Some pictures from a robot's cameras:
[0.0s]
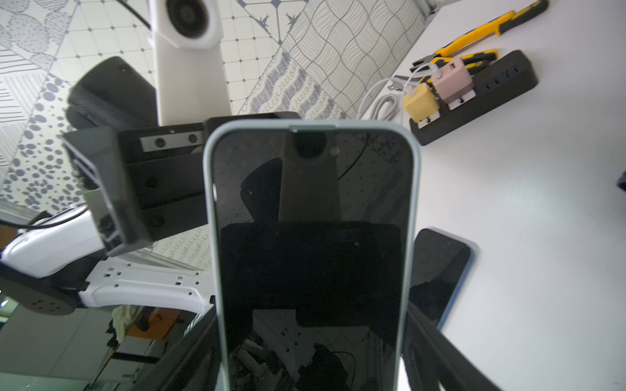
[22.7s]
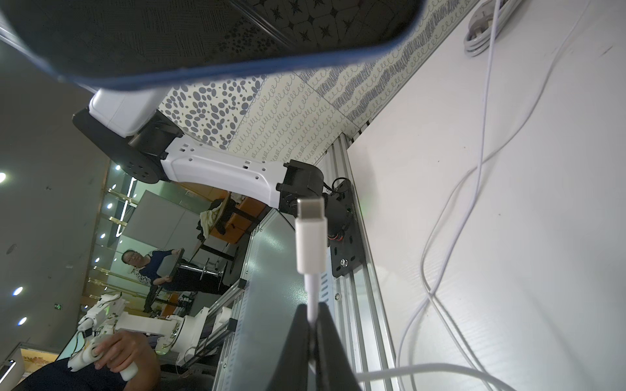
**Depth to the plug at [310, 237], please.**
Approximately 72 mm.

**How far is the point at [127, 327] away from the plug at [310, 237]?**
About 973 mm apart.

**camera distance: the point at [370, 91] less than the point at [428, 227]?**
No.

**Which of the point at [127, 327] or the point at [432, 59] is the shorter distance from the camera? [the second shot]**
The point at [432, 59], it seems.

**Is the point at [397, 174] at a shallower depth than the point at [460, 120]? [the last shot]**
No.

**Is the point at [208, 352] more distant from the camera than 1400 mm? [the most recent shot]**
No.

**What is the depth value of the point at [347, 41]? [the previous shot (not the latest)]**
Somewhere near 599 mm.

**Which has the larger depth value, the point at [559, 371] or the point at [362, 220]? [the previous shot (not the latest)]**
That's the point at [559, 371].

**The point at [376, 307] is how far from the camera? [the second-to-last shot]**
Estimated at 84 mm.

